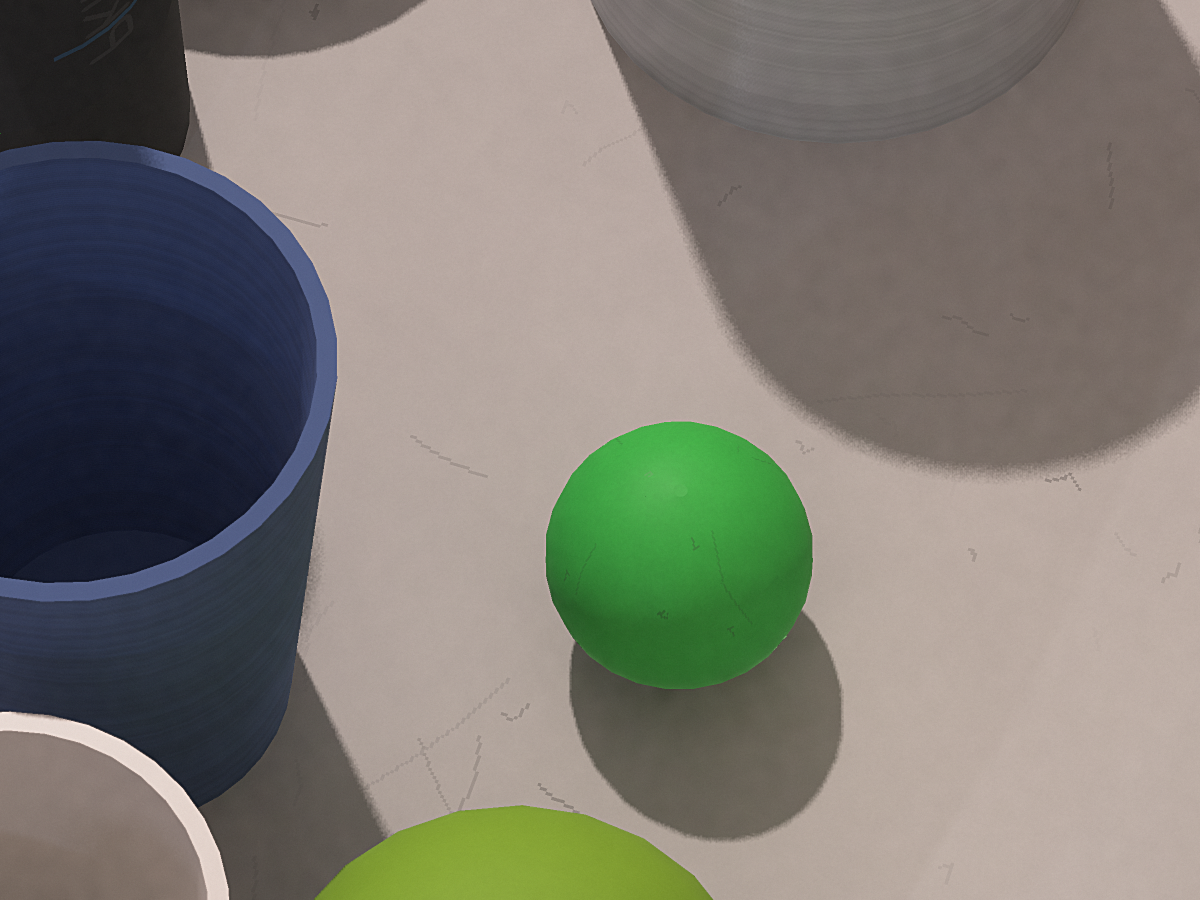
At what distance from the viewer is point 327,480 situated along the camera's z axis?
895 mm

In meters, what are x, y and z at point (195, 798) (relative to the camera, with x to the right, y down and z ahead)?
(-0.064, 0.055, 0.861)

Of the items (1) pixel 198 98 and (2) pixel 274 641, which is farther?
(1) pixel 198 98

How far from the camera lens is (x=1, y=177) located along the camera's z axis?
0.809 m

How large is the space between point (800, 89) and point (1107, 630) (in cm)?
10.8

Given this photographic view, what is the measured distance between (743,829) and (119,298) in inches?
5.17

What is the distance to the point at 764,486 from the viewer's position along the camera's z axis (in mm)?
851

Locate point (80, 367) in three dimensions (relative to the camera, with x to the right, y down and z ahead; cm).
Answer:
(-8.2, -1.3, 85.0)

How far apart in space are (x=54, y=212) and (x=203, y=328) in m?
0.032

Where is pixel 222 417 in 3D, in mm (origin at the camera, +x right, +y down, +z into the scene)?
(-59, -5, 850)

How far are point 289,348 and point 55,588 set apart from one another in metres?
0.062

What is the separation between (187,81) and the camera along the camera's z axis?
0.926 meters

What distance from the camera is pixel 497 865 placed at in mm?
785

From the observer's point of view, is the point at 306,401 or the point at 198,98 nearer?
the point at 306,401

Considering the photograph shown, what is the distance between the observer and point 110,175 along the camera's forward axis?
811 millimetres

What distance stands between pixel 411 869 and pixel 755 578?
88 mm

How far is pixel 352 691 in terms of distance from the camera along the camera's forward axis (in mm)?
876

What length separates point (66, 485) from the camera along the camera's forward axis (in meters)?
0.873

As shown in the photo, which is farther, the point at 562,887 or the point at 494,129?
the point at 494,129

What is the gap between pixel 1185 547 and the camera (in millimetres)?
889

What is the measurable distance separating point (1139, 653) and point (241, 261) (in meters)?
0.167
